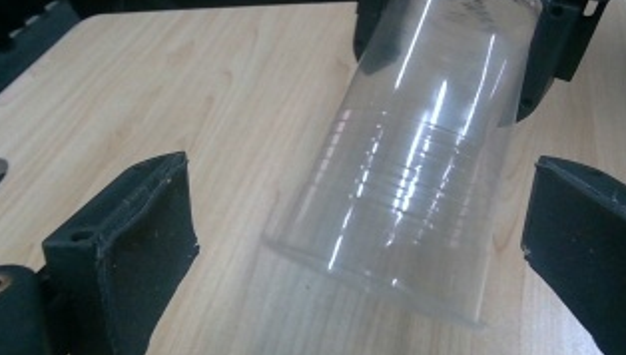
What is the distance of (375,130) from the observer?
116mm

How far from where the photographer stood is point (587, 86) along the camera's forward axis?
0.269 metres

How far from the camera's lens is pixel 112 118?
14.35 inches

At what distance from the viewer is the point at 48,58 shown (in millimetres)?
467

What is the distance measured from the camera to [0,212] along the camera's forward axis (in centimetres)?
31.8

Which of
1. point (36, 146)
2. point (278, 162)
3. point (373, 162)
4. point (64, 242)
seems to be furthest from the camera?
point (36, 146)

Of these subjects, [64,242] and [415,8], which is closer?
[64,242]

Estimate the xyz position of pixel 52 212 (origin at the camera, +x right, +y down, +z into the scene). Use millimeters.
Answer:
(-182, 24, 305)

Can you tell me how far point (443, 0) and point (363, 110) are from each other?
0.038 m

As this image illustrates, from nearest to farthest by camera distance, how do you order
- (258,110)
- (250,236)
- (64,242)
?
(64,242) → (250,236) → (258,110)

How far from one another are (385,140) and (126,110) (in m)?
0.313

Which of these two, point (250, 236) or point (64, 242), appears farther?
point (250, 236)

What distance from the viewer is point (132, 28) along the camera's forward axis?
0.468m

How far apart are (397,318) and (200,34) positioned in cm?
33.9

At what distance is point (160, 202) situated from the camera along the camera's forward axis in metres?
0.085

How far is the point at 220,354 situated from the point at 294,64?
0.231 m

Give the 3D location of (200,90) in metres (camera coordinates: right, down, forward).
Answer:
(-0.094, -0.073, 0.362)

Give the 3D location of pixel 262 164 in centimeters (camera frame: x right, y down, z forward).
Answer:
(-3.4, -0.9, 28.9)

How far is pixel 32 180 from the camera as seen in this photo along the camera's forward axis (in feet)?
1.097

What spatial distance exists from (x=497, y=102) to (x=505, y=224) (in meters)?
0.120

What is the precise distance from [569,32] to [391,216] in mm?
69

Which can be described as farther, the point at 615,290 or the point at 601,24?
the point at 601,24

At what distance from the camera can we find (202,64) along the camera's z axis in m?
0.388
